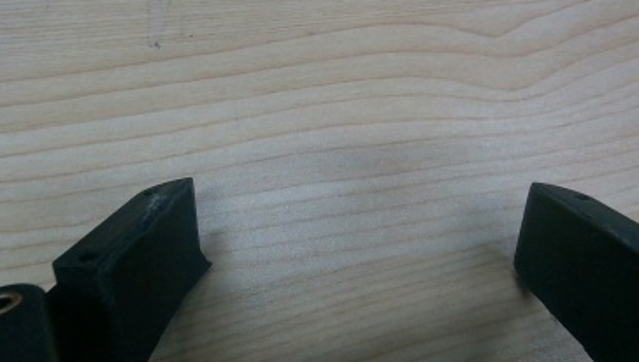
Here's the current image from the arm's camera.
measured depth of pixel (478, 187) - 111 millimetres
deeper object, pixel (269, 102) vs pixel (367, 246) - Pixel (269, 102)
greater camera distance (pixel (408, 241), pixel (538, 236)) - Pixel (408, 241)
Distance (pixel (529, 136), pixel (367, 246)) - 64 millimetres
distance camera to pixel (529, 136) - 119 millimetres
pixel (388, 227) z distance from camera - 106 millimetres
